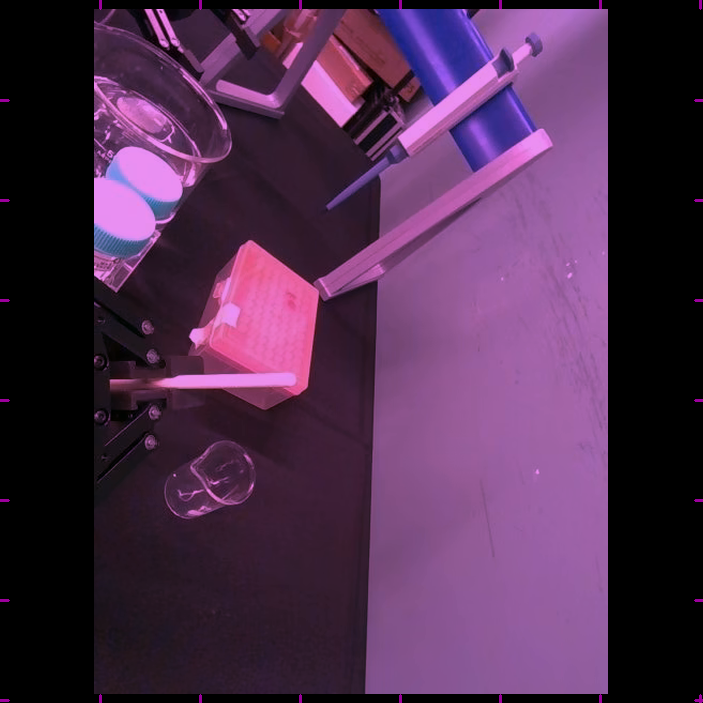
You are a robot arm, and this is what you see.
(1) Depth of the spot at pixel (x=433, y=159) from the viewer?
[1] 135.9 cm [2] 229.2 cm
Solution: 1
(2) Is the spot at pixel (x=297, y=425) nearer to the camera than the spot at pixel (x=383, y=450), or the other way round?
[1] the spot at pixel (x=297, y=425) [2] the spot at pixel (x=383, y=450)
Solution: 1
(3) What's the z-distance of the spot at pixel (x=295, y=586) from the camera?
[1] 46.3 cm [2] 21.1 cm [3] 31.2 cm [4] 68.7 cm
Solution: 3
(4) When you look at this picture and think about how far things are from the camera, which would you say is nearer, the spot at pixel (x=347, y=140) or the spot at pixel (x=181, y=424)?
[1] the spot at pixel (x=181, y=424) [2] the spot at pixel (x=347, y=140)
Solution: 1
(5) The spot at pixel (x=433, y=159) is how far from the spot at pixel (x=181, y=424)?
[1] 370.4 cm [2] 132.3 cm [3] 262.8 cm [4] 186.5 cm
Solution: 2
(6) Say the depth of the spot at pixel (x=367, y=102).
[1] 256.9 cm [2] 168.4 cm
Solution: 2
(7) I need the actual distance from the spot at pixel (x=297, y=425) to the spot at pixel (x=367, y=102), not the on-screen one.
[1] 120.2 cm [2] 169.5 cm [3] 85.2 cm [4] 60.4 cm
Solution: 2
